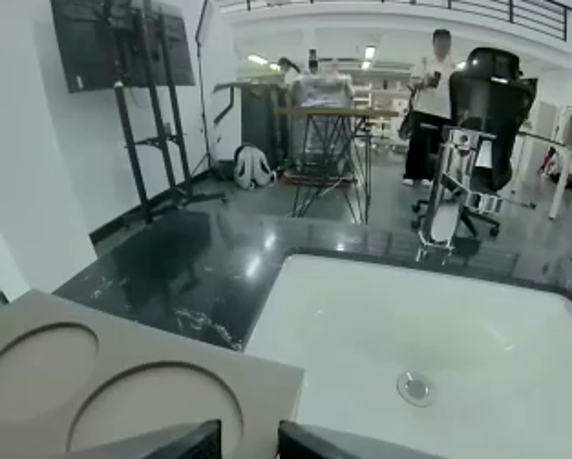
Q: The box located at [84, 383] — depth in centimeters?
A: approximately 10.5 cm
Q: Estimate the distance between the camera and point [33, 452]. In centimeters, please.
A: approximately 7.4 cm
Q: how much deeper in the frame is point [331, 207] than point [256, 277]
In centimeters, please.
A: approximately 188.9 cm
Q: Determine whether point [198, 70] or point [90, 256] is closer to the camera.
A: point [90, 256]
